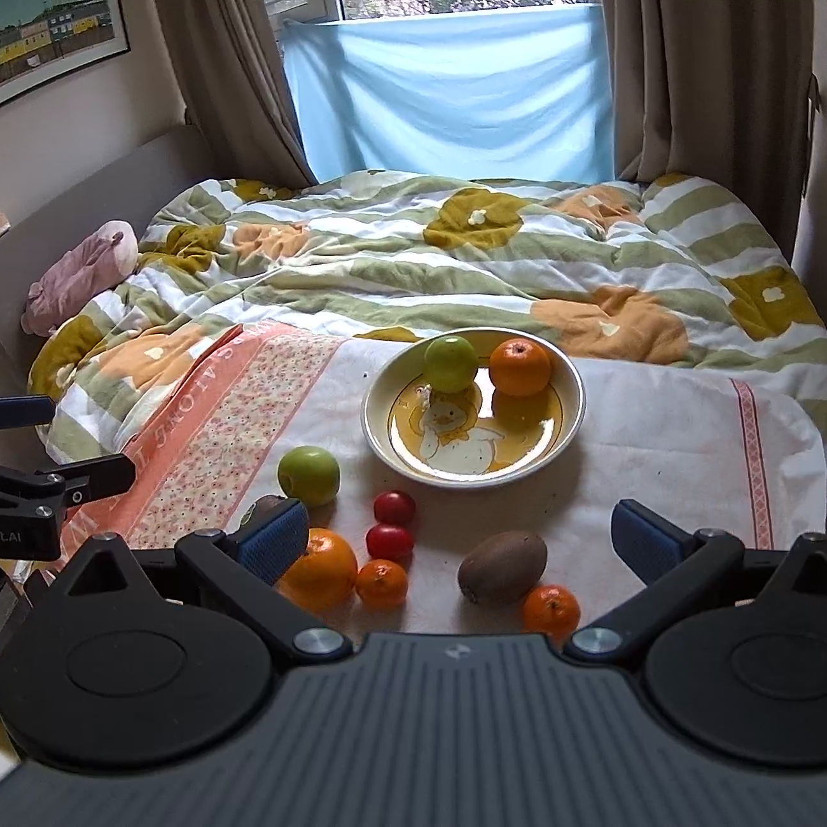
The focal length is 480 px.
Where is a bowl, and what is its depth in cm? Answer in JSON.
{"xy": [479, 437], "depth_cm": 42.3}
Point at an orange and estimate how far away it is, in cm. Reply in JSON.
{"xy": [518, 366], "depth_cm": 42.7}
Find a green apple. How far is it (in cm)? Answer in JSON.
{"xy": [309, 472], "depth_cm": 37.2}
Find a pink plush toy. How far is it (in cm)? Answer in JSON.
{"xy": [104, 259], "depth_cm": 97.5}
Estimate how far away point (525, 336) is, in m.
0.474
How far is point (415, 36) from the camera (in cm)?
127.0
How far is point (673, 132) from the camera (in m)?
1.018
